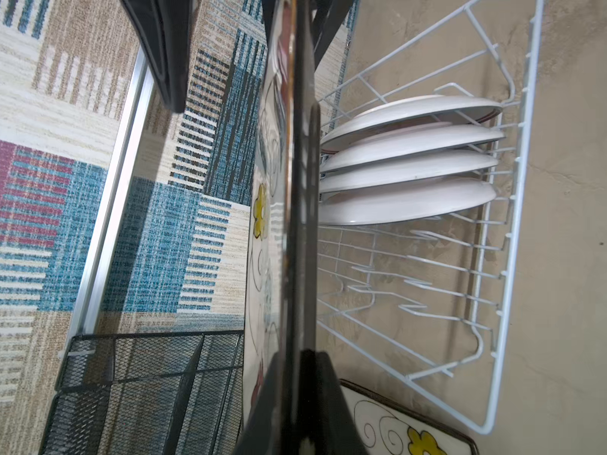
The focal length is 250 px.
From where the picture was taken, the spot at x=590, y=246 is about 9 inches away.
Going straight from the spot at x=496, y=415 to the spot at x=77, y=212 covers 23 inches.
The spot at x=453, y=168 and the spot at x=244, y=228 are 16 inches apart.
The spot at x=590, y=246 lies at a distance from the spot at x=88, y=138 of about 25 inches.
The depth of the spot at x=453, y=168 is 8 inches.
The spot at x=77, y=212 lies at roughly 15 inches from the camera.
